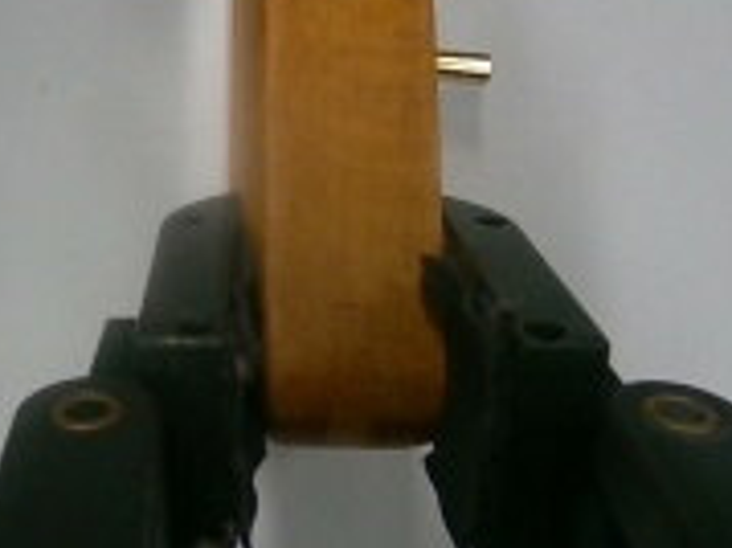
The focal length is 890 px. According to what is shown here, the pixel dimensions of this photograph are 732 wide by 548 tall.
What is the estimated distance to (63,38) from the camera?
0.207 meters

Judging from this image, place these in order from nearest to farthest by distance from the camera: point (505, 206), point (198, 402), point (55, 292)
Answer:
point (198, 402) < point (55, 292) < point (505, 206)

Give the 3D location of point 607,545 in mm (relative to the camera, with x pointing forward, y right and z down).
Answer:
(75, 19, 22)

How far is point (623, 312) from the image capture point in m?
0.237

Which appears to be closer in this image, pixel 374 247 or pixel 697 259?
pixel 374 247

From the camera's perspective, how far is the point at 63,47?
207 mm

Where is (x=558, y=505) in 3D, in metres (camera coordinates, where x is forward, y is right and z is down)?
(0.078, 0.016, 0.019)

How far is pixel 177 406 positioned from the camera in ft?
0.239

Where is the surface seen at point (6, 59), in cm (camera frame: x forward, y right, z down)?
(20.2, -8.6, -5.2)

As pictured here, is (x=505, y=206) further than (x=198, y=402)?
Yes

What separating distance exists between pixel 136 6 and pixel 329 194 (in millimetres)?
152

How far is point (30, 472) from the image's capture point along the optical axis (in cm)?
6.3

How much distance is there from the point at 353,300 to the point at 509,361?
1.6cm

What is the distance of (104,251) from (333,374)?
134mm

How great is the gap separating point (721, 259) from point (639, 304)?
0.028 m

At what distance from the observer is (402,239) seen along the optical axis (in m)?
0.083

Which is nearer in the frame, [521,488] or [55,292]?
[521,488]

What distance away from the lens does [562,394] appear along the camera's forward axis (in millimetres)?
74

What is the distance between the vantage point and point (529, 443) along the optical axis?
7.5 centimetres

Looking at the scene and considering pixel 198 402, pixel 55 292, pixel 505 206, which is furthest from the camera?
pixel 505 206

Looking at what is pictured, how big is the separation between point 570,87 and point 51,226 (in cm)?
14.1

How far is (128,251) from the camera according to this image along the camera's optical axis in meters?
0.203

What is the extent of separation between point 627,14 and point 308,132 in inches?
7.73
